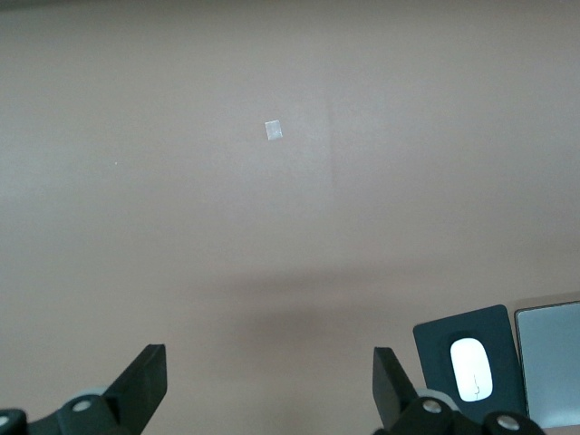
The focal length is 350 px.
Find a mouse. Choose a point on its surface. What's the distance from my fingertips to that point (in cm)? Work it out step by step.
Where the fingertips would meet: at (270, 354), depth ≈ 16.4 cm
Mouse: at (471, 369), depth ≈ 58.7 cm
Ahead = object depth - fingertip depth = 58.7 - 16.4 = 42.3 cm
Right of the fingertips ≈ 31.2 cm
Down from the fingertips ≈ 18.7 cm
Straight-line distance = √(ahead² + right² + down²) = √(42.3² + 31.2² + 18.7²) = 55.8 cm
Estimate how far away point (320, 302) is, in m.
0.610
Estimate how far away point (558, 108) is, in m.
0.559
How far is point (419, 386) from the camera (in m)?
0.615
